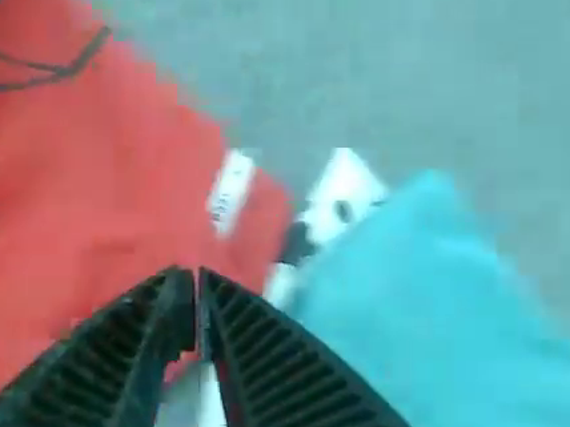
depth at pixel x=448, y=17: 33.8 cm
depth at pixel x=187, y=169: 24.9 cm
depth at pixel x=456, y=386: 26.4 cm
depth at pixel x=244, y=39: 27.1 cm
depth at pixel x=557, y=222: 35.9 cm
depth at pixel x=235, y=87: 26.6 cm
